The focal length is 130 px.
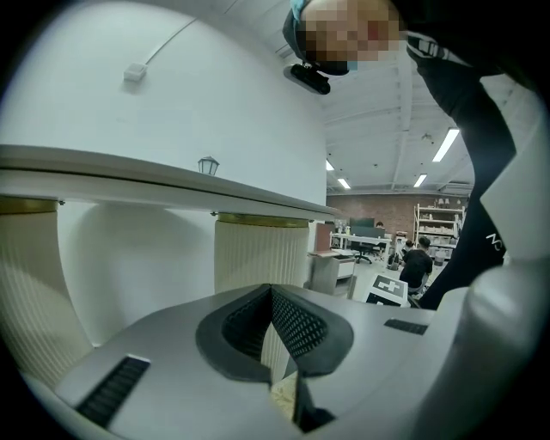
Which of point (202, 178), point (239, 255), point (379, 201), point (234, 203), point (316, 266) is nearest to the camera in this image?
point (202, 178)

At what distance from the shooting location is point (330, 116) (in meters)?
1.77

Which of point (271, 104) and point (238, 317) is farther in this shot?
point (271, 104)

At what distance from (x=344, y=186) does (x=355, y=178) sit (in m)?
0.55

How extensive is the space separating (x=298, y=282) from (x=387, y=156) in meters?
4.02

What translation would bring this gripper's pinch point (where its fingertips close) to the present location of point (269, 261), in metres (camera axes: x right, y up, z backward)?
(-0.017, -0.035, -0.161)

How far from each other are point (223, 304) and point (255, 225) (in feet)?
0.65

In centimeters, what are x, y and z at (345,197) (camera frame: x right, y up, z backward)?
(293.6, 94.9, -483.0)

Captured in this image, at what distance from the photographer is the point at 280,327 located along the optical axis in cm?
8.7

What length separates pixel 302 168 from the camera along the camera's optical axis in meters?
1.14

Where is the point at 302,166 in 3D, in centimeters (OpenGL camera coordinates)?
(26.1, 49.7, -112.0)

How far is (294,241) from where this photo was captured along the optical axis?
0.30m

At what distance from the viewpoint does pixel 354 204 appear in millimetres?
4660

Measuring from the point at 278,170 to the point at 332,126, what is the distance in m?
2.13

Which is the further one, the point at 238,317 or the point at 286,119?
the point at 286,119

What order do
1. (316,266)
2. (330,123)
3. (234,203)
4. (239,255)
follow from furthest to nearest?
(330,123) > (316,266) > (239,255) > (234,203)

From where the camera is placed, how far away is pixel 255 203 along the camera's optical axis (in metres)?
0.14

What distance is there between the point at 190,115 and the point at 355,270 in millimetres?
3512

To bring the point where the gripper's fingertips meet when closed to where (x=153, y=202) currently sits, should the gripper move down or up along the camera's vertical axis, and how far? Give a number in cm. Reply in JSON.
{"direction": "up", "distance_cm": 6.7}

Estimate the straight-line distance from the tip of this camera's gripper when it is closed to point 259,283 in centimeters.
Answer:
18.3

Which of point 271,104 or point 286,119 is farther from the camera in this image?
point 286,119

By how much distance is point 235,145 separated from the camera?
628 mm

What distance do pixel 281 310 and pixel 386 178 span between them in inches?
225.04

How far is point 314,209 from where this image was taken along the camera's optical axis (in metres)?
0.22

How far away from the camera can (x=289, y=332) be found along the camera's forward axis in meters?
0.08

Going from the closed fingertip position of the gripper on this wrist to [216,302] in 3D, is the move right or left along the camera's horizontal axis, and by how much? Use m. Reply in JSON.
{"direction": "left", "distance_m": 0.045}

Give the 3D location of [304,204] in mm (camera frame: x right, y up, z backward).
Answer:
(48, 24, -198)
